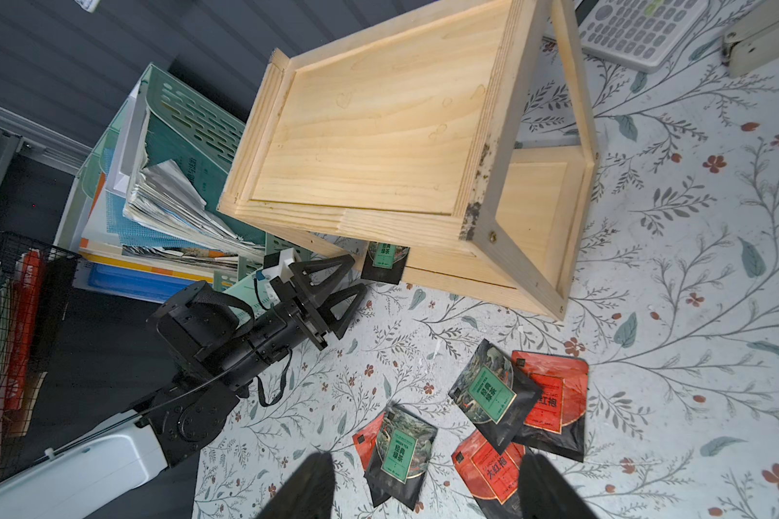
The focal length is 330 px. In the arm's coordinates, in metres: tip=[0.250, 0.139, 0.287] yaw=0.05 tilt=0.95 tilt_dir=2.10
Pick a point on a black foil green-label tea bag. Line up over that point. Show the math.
Black foil green-label tea bag: at (496, 394)
Spot straight below the gripper: (586, 428)
Error right in the picture ≈ -0.088 m
Error up in the picture ≈ 0.030 m
Picture right, in the arm's axes = (cos(yaw), sin(yaw)) = (cos(0.05), sin(0.05)) = (0.999, 0.050)
Picture up, in the arm's axes = (-sin(yaw), cos(yaw)) = (-0.050, 0.999)
Move = error right × picture right + error up × picture up = -0.088 × (0.999, 0.050) + 0.030 × (-0.050, 0.999) = (-0.089, 0.026) m
New position = tip + move = (0.250, 0.139) + (-0.089, 0.026) = (0.161, 0.165) m
Length of the move = √((-0.089)² + 0.026²) = 0.093 m
Lined up already (within 0.02 m)? 0.093 ≥ 0.02, so no
